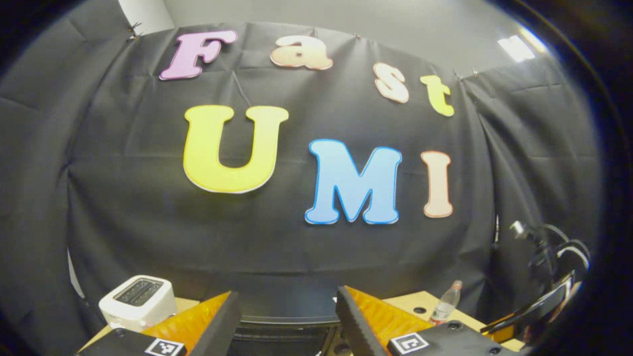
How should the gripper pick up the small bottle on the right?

Close the jaws gently around its sides and keep it upright so it doesn't get crushed or tip over.

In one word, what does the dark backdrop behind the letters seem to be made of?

Fabric

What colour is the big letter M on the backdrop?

Light blue

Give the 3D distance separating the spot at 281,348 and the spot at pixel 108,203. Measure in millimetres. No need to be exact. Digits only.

750

